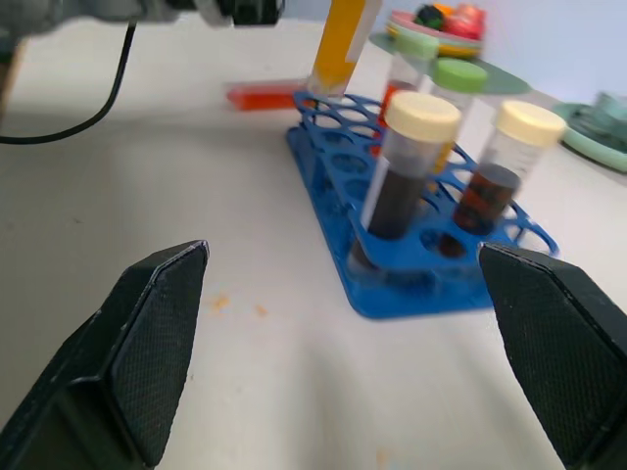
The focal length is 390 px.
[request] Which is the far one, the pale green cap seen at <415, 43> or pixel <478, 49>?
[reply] pixel <478, 49>
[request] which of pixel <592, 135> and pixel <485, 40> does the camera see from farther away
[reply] pixel <485, 40>
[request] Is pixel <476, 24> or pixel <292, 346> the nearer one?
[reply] pixel <292, 346>
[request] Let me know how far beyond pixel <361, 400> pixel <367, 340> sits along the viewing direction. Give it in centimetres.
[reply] 2.8 centimeters
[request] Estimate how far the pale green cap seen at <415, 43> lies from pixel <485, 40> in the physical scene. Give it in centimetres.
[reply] 63.7 centimeters
